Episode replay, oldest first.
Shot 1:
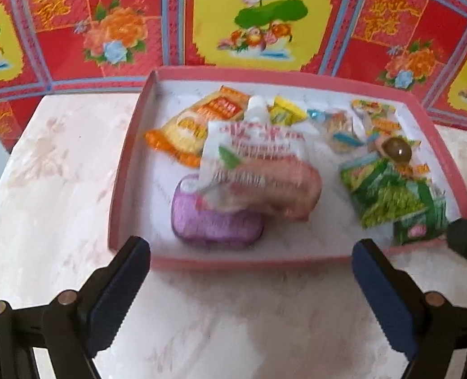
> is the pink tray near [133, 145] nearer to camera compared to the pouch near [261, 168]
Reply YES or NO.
NO.
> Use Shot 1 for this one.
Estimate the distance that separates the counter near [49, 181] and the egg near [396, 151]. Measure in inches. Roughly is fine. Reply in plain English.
The distance separating the counter near [49, 181] and the egg near [396, 151] is roughly 11 in.
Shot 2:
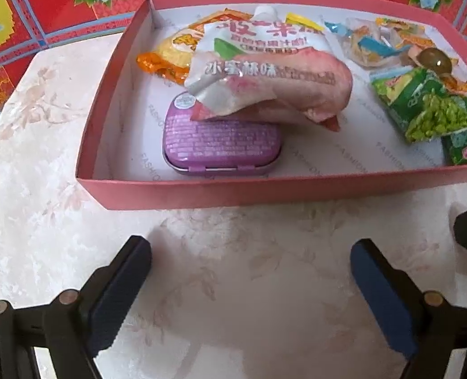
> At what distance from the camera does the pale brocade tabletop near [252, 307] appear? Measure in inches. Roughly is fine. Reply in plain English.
The distance from the camera to the pale brocade tabletop near [252, 307] comes out to 4 in.
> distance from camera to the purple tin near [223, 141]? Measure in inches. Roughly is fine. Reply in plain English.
The range from the camera to the purple tin near [223, 141] is 5 in.
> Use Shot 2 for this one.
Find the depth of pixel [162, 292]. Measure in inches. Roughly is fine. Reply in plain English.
The camera is separated from pixel [162, 292] by 4 in.
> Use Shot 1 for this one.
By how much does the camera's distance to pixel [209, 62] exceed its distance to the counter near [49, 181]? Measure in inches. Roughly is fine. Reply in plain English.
Taking the counter near [49, 181] as the reference, pixel [209, 62] is farther away by 2 in.
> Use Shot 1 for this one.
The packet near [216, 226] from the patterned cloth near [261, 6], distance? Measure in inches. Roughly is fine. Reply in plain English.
From the packet near [216, 226] to the patterned cloth near [261, 6] it is 7 in.
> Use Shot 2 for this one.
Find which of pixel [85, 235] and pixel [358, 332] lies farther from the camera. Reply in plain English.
When pixel [85, 235] and pixel [358, 332] are compared by camera distance, the farther is pixel [85, 235].
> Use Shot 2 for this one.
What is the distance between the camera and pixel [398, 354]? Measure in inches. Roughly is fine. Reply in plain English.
The depth of pixel [398, 354] is 4 in.
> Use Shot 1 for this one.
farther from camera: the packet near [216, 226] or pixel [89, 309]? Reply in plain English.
Of the packet near [216, 226] and pixel [89, 309], the one with the larger depth is the packet near [216, 226].
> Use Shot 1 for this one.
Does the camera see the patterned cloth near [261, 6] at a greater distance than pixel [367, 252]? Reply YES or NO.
YES.
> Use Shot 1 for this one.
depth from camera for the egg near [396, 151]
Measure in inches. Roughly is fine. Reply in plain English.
The egg near [396, 151] lies at roughly 8 in from the camera.
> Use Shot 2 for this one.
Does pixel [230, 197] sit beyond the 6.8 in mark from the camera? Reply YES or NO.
NO.
